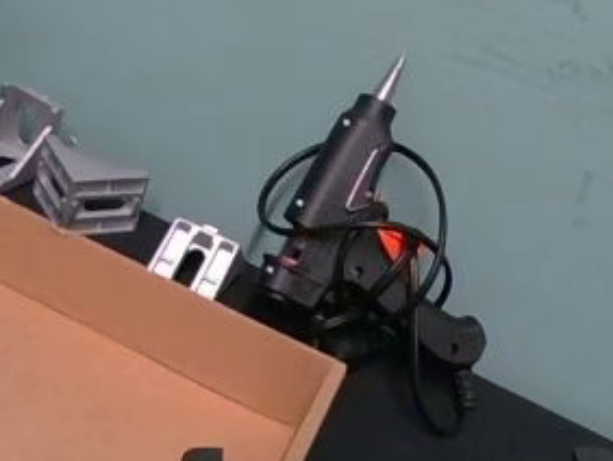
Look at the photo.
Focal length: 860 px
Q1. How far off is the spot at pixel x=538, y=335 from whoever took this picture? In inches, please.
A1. 16.9in

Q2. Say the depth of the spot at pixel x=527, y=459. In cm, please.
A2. 38.7cm

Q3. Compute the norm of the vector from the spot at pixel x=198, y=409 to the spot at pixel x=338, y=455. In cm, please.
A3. 5.9cm

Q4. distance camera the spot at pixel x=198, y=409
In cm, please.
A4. 34.9cm

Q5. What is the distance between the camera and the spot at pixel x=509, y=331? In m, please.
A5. 0.434m

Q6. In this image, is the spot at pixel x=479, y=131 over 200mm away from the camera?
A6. Yes

